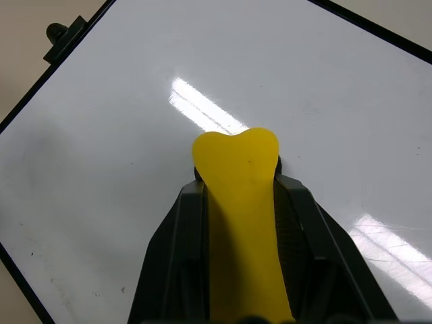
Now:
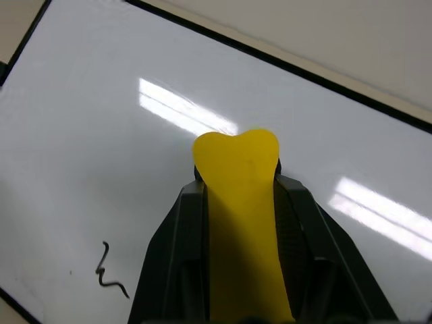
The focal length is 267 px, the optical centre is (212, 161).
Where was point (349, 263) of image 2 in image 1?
on the gripper
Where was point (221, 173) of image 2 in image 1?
moved
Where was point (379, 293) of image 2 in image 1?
on the gripper
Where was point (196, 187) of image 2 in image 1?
on the gripper
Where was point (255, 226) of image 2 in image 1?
moved
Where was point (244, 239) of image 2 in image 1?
moved
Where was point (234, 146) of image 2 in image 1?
moved
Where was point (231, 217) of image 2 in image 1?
moved
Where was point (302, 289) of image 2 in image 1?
on the gripper
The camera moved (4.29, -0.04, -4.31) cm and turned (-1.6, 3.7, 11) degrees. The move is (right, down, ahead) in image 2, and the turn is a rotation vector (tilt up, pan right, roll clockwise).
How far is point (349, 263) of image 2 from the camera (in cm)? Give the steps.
Match in image 1: it moves with the camera, so can't triangulate
Depth: about 6.2 cm
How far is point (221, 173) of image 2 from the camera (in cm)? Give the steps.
Match in image 1: it moved, so can't triangulate
Depth: about 9.5 cm
